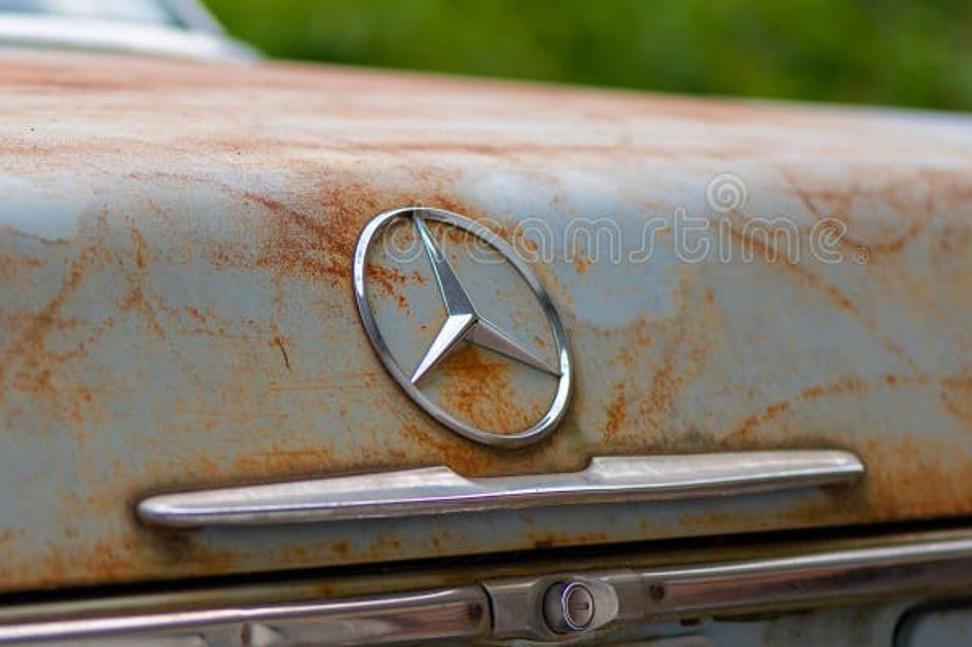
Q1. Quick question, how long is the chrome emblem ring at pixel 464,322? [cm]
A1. 8.5 cm.

